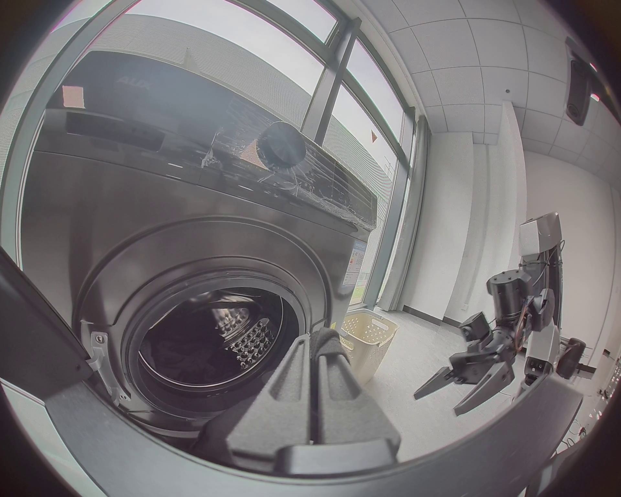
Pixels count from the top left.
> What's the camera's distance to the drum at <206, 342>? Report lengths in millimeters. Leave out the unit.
398
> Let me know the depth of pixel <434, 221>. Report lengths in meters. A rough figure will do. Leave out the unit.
1.92
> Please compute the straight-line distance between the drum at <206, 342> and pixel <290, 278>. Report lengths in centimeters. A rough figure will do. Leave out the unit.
37
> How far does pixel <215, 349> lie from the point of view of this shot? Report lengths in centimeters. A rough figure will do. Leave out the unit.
40
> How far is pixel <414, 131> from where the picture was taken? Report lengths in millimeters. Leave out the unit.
1892
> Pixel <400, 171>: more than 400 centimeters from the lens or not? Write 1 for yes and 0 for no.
0
